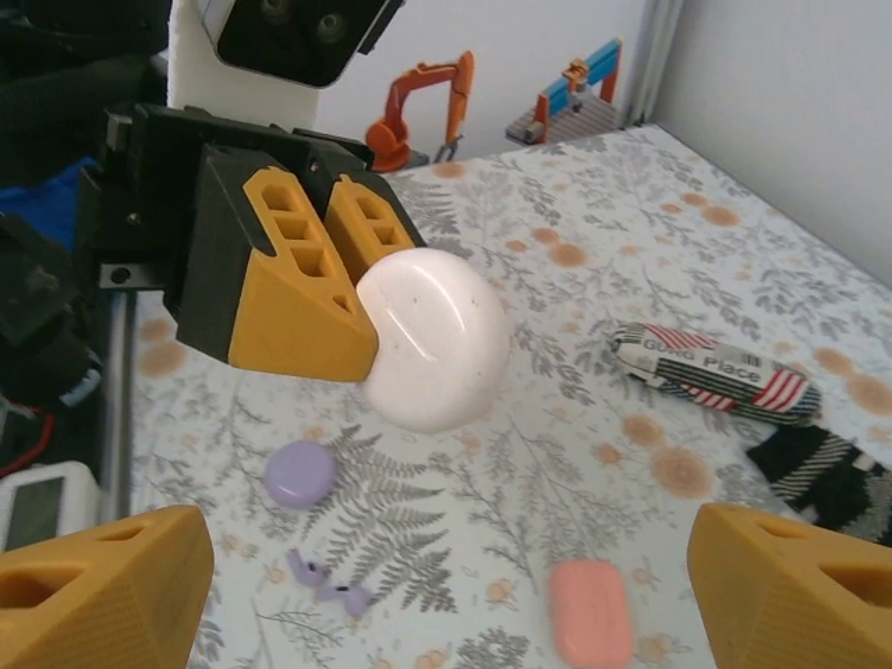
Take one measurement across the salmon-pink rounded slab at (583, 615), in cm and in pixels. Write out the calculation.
Physical span ≈ 4.5 cm
Endpoints: (551, 620), (628, 609)
Apparent span = √((628 - 551)² + (620 - 609)²) = 78 px
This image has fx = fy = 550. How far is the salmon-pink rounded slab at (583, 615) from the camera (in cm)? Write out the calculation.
Distance = focal length · physical span / apparent span = 550 · 4.5 / 78 = 31.7 cm
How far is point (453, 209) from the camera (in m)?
0.645
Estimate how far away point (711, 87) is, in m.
0.767
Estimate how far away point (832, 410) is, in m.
0.442
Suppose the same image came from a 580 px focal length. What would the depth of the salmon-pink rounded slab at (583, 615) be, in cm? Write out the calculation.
Distance = focal length · physical span / apparent span = 580 · 4.5 / 78 = 33.5 cm
